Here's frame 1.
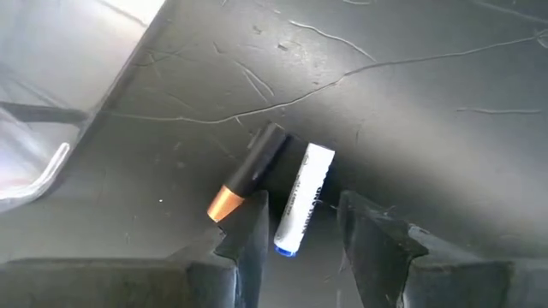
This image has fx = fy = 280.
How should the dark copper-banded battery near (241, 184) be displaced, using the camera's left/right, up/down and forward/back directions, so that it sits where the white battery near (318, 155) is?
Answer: Right 2.9 cm, up 1.1 cm, back 0.5 cm.
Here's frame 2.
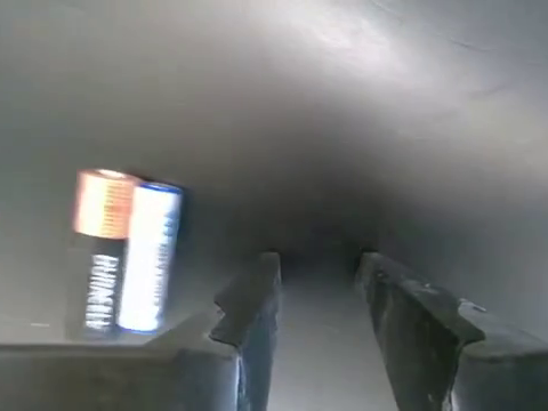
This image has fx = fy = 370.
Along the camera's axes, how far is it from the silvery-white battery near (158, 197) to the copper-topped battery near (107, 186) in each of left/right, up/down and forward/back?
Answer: Left 1.3 cm, up 0.3 cm, forward 0.2 cm.
